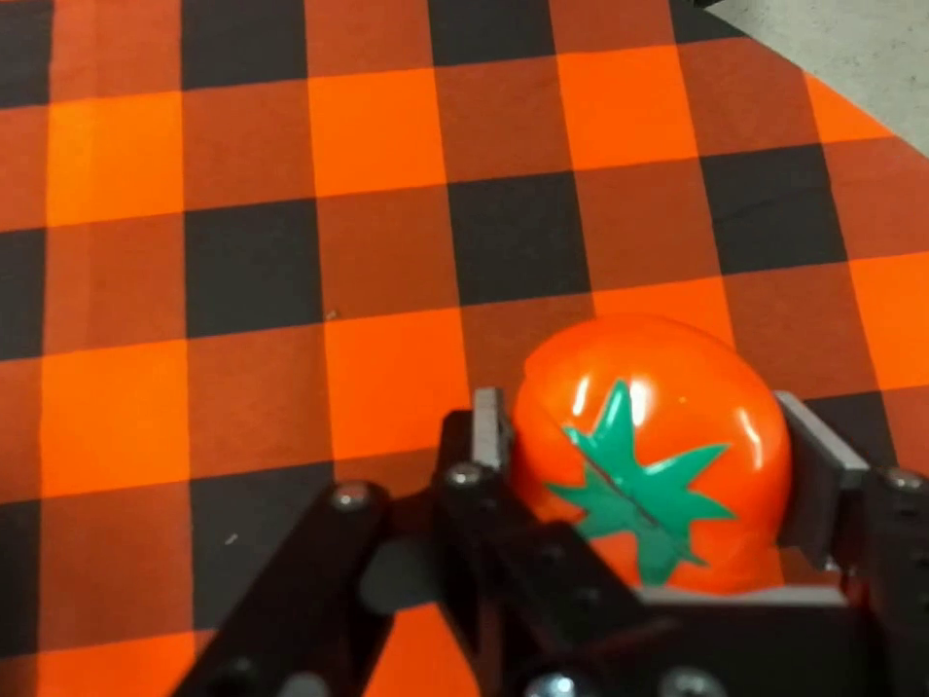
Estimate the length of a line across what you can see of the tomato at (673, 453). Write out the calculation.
Actual size ~ 5.4 cm
Edges: (517, 441), (788, 463)
Apparent size = sqrt((788 - 517)**2 + (463 - 441)**2) = 272 px
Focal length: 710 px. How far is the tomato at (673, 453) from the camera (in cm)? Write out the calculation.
Distance from the camera = focal length * actual size / apparent size = 710 * 5.4 / 272 = 14.1 cm
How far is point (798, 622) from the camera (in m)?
0.094
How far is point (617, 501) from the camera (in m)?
0.142
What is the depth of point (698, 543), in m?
0.141
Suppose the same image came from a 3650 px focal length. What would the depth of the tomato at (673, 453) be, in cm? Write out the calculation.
Distance from the camera = focal length * actual size / apparent size = 3650 * 5.4 / 272 = 72.5 cm
